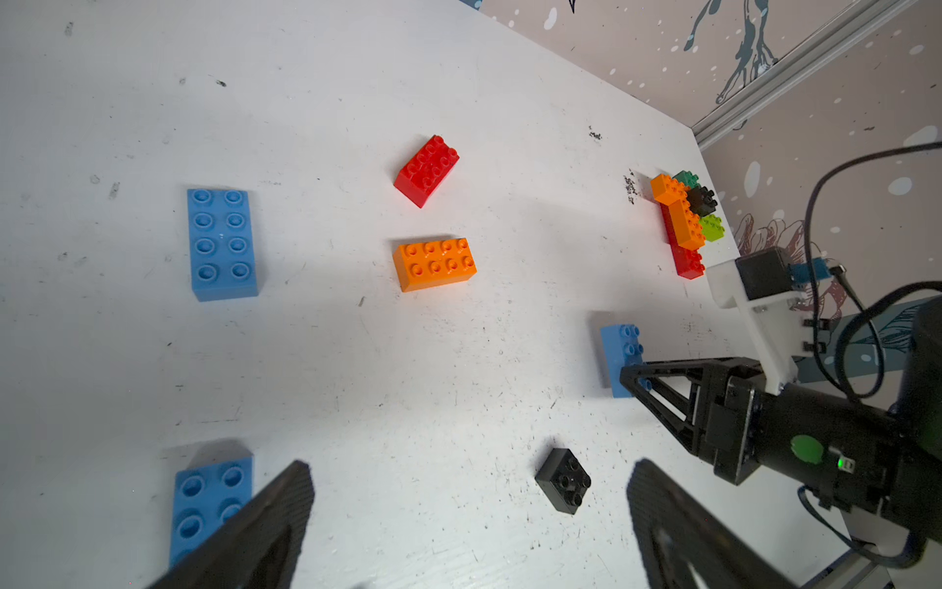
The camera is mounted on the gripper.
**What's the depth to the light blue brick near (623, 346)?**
around 31.4 centimeters

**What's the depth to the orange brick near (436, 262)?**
around 26.5 centimeters

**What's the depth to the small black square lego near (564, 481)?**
around 25.5 centimeters

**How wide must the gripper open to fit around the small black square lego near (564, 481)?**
around 3.5 centimeters

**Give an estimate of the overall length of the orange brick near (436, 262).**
around 6.4 centimeters

